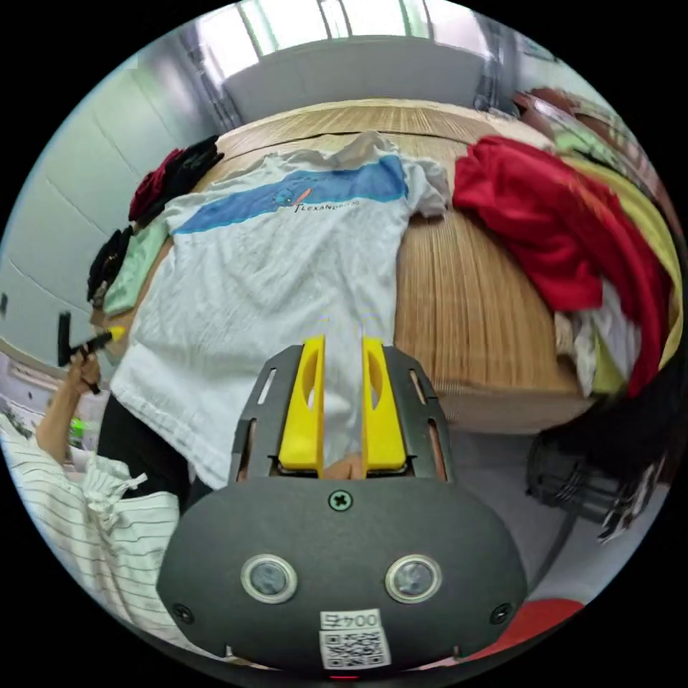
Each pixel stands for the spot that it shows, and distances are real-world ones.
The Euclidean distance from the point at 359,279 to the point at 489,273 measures 7.7 inches.
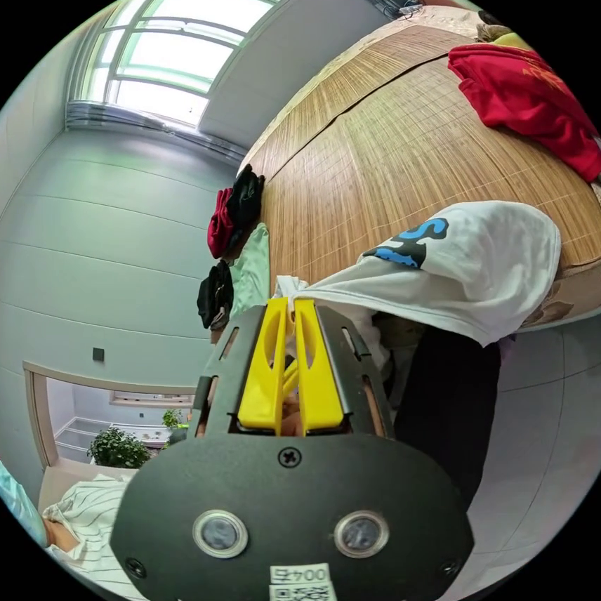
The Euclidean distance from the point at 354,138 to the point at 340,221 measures 12.9 inches.
